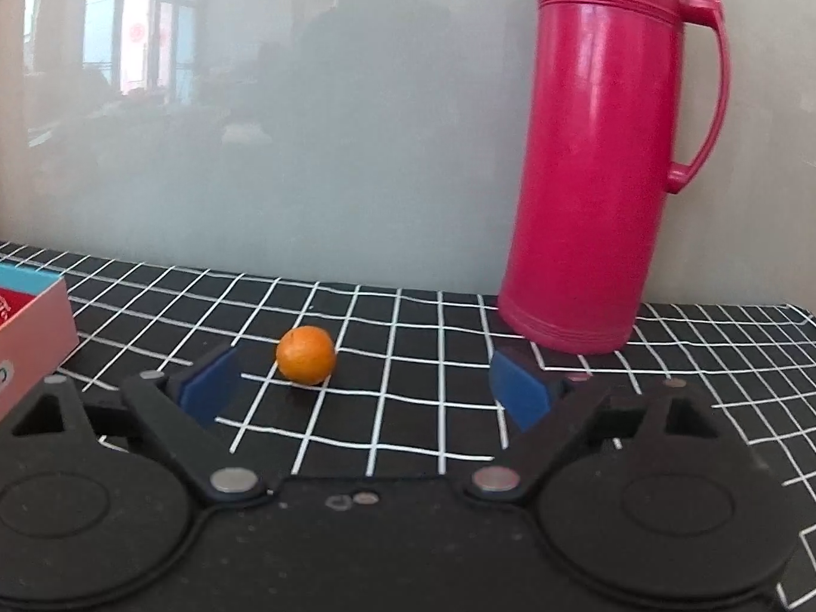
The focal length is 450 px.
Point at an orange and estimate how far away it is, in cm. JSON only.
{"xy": [306, 348], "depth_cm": 26.8}
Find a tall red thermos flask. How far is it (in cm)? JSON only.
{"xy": [602, 171], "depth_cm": 29.2}
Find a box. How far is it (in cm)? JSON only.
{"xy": [21, 322], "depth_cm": 21.8}
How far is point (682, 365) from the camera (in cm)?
30.4
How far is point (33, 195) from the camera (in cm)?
47.5
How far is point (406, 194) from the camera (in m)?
0.43
